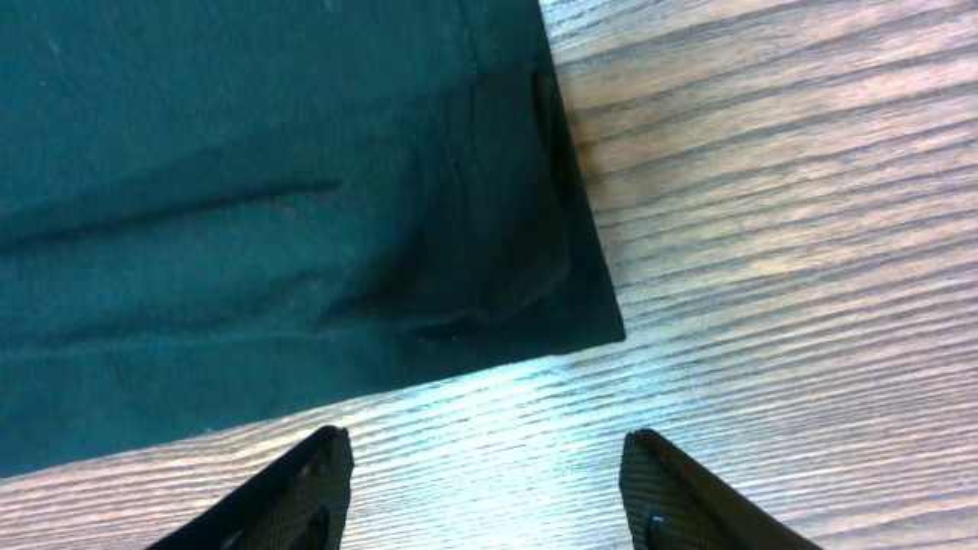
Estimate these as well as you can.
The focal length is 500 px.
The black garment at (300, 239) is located eighty-three millimetres from the end effector's fingertips.
